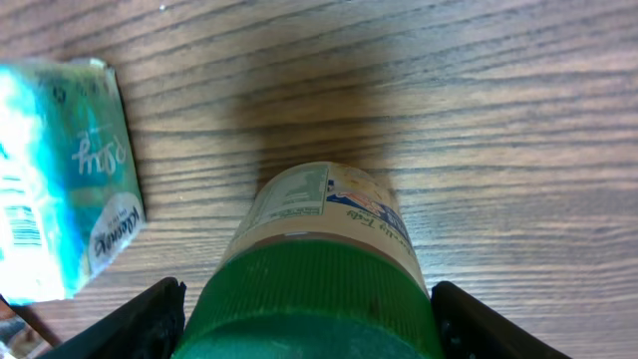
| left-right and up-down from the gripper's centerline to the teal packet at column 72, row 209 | Left 78 mm / up 19 mm. |
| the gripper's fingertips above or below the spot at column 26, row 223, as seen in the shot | Below. |
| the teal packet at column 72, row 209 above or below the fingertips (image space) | Above. |
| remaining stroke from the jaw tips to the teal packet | 16 mm. |
